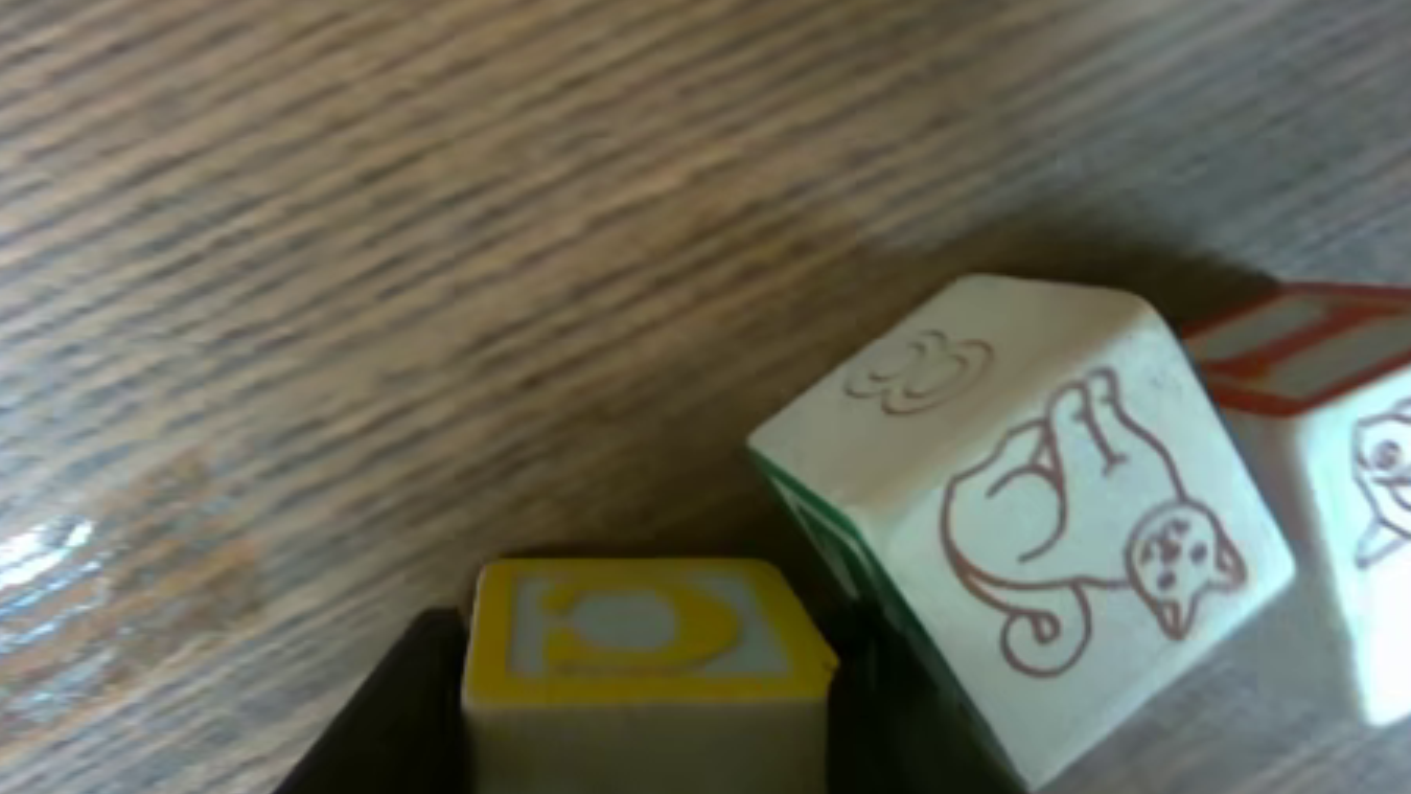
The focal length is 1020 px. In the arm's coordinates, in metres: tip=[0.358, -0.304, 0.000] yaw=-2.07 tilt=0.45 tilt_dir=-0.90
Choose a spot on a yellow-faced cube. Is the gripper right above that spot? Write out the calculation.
Yellow-faced cube: at (644, 692)
Going straight down, the gripper lands at: (649, 664)
Error right in the picture ~ -0.003 m
Error up in the picture ~ 0.006 m (measured in the arm's xy plane; from this camera angle, the point appears below the landing spot)
Picture right, in the arm's axes = (cos(yaw), sin(yaw)) = (cos(-2.07), sin(-2.07)) = (-0.479, -0.878)
Picture up, in the arm's axes = (-sin(yaw), cos(yaw)) = (0.878, -0.479)
Move = error right * picture right + error up * picture up = -0.003 * (-0.479, -0.878) + 0.006 * (0.878, -0.479) = (0.007, 0.000) m
Target = tip + move = (0.358, -0.304) + (0.007, 0.000) = (0.365, -0.304) m
Distance to move = sqrt(0.007**2 + 0.000**2) = 0.007 m
Lined up (within 0.02 m)? 0.007 < 0.02, so yes
